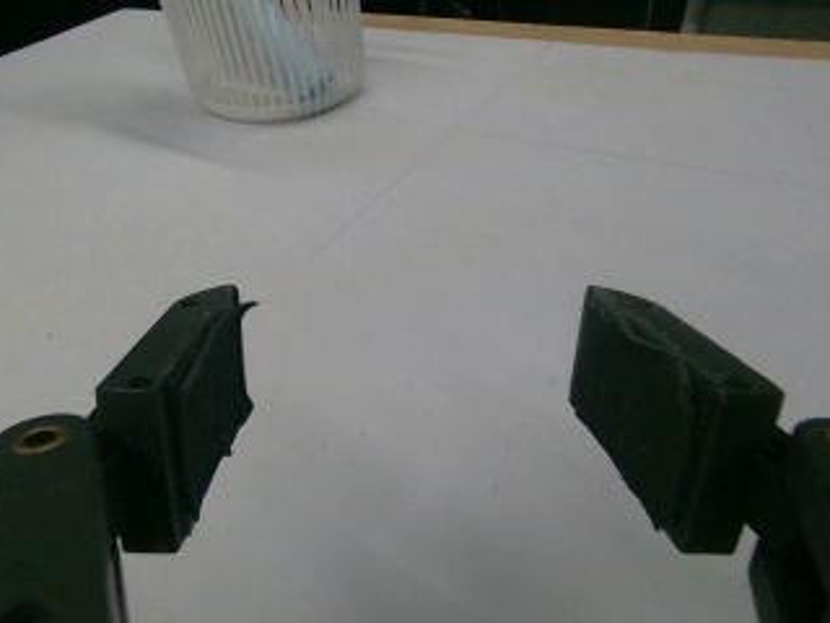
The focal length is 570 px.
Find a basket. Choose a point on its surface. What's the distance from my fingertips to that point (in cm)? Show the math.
Where the fingertips would meet: at (409, 344), depth ~ 11.2 cm
Basket: at (263, 50), depth ~ 31.6 cm
Ahead = object depth - fingertip depth = 31.6 - 11.2 = 20.4 cm
Right of the fingertips ~ -6.6 cm
Down from the fingertips ~ -15.3 cm
Distance = sqrt(ahead**2 + right**2 + down**2) = sqrt(20.4**2 + (-6.6)**2 + (-15.3)**2) = 26.3 cm
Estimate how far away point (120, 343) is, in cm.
21.8
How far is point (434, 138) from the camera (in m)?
0.31
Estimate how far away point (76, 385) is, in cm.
20.5
